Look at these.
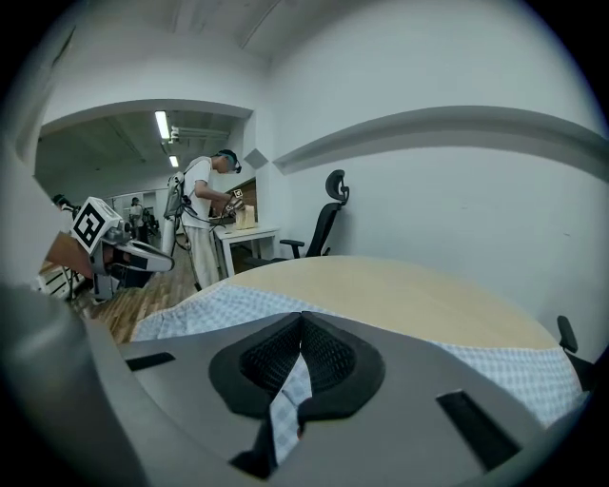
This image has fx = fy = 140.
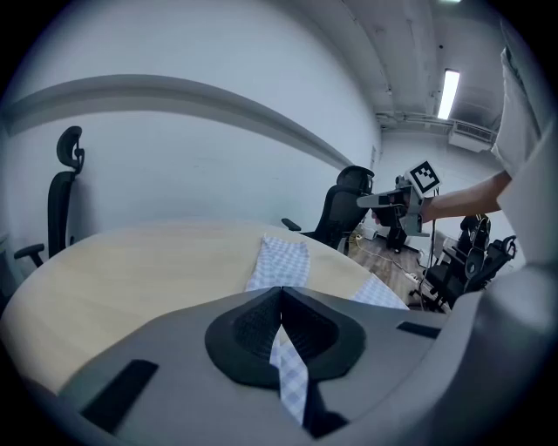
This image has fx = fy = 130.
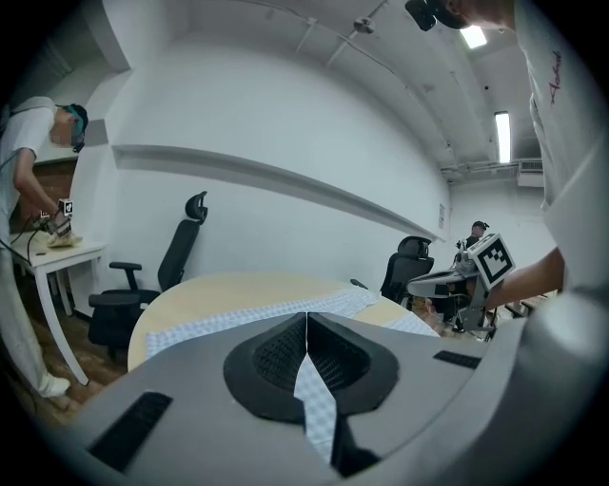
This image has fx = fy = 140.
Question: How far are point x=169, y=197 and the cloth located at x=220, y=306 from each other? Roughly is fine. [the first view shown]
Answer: 54 inches

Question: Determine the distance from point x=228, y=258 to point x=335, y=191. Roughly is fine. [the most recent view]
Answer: 45 inches

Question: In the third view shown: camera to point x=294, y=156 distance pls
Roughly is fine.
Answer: 42 inches

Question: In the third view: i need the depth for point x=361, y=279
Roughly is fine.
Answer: 66 inches

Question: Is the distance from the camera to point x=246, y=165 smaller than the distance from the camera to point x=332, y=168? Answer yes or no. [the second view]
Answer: yes

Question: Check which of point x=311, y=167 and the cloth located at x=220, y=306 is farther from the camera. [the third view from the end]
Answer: point x=311, y=167

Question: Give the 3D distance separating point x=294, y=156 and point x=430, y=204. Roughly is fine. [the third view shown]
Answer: 109 inches

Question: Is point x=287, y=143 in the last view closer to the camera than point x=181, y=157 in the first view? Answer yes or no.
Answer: yes

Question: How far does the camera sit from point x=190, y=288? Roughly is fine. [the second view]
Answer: 8 inches

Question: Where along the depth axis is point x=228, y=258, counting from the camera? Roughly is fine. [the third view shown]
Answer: 41 inches

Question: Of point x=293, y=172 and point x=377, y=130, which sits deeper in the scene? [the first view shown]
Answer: point x=293, y=172

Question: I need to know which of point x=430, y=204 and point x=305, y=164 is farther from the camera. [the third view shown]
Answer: point x=430, y=204

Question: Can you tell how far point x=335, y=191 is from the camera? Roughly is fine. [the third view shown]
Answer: 53 inches

